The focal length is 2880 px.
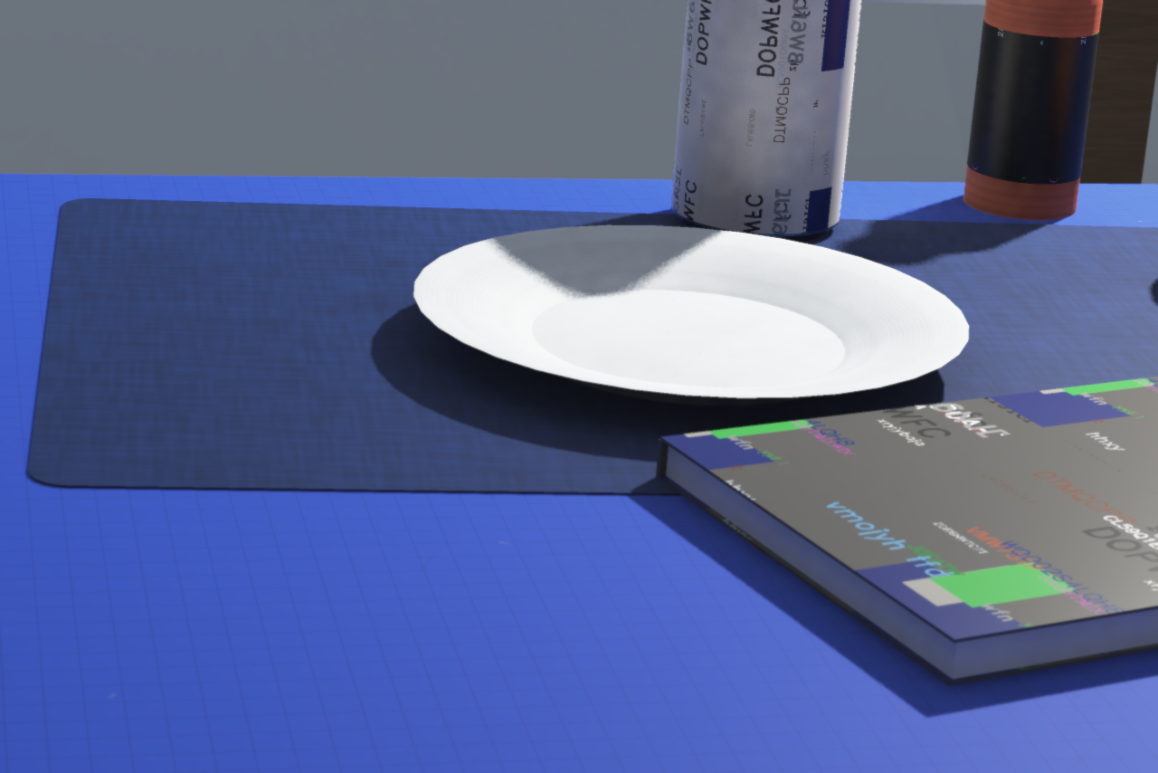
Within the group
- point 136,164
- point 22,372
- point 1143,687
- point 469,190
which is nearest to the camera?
point 1143,687

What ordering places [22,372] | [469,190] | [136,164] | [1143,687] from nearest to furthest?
1. [1143,687]
2. [22,372]
3. [469,190]
4. [136,164]

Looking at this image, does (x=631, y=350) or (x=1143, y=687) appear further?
(x=631, y=350)

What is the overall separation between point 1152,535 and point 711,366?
0.190 meters

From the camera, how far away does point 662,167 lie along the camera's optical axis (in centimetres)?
442.6

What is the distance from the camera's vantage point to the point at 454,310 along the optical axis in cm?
95.3

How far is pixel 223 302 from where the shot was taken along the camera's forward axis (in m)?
0.987

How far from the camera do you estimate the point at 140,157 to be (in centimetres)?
427.8

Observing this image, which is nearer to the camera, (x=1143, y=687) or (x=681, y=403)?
(x=1143, y=687)

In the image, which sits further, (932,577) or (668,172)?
(668,172)

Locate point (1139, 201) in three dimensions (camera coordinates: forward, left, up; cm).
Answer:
(120.1, -23.4, 7.7)

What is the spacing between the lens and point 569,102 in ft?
15.680

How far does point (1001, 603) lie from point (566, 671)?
0.383 feet

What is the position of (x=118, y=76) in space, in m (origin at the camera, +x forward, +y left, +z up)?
(4.743, 0.759, 0.510)

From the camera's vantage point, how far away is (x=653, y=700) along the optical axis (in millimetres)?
713

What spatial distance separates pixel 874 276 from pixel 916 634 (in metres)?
0.292

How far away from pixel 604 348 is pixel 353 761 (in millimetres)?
307

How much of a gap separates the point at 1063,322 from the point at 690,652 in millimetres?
335

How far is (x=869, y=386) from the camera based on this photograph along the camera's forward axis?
35.38 inches

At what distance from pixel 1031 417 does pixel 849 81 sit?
243 mm

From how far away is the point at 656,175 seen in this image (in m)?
4.377

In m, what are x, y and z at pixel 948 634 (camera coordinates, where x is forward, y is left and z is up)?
(0.729, -0.094, -0.063)

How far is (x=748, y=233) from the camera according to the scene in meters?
1.095
